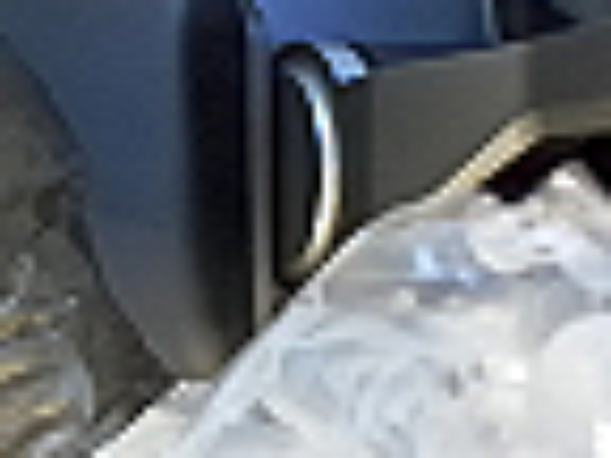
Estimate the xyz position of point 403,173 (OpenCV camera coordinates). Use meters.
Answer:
(0.038, -0.022, 0.318)

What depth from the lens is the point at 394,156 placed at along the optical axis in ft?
1.054

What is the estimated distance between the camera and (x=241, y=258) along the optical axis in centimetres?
40.1

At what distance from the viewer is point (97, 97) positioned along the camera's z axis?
384 millimetres

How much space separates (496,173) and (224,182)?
16.0cm

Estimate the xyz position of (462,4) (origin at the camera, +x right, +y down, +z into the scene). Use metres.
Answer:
(0.102, -0.149, 0.537)

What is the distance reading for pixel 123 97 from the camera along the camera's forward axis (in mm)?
389

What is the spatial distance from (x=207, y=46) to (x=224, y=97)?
29 millimetres

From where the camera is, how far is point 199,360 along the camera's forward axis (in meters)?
0.388

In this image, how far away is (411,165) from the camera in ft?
1.031

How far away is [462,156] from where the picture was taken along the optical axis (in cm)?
29.1

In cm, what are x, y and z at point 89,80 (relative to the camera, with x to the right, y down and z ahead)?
(-11.0, -7.5, 38.4)

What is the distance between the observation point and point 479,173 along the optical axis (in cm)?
28.6

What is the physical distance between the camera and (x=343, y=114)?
34.5cm

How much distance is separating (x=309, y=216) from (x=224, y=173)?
68 mm

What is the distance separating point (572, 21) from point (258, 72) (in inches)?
9.44

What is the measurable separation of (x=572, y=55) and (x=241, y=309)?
208mm
